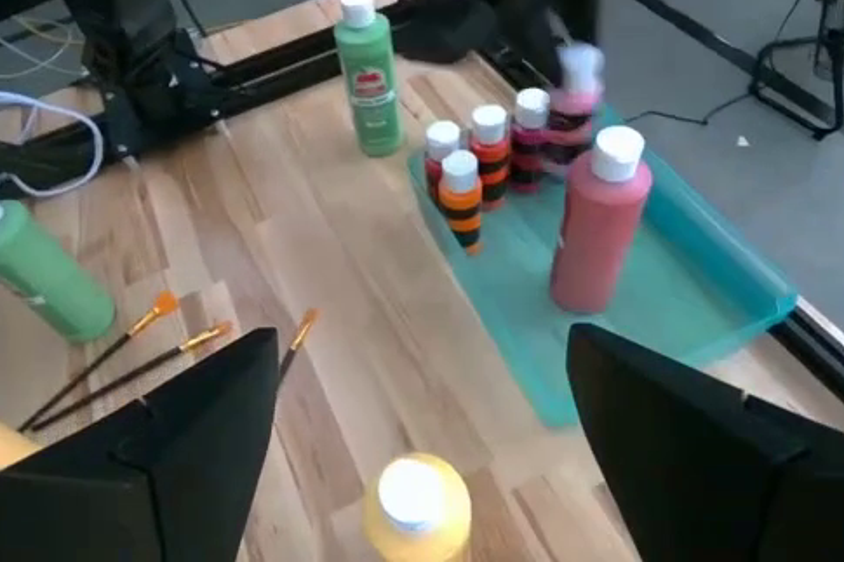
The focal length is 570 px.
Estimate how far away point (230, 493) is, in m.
0.080
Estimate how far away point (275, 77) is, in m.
0.672
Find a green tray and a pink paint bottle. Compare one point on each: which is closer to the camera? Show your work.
Green tray: pixel (703, 294), depth ≈ 43.8 cm
Pink paint bottle: pixel (575, 100), depth ≈ 37.1 cm
Compare the depths: 37.1 < 43.8
Closer to the camera: pink paint bottle
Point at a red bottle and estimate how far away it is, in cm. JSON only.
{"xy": [444, 133], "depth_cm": 45.0}
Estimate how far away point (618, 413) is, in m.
0.088
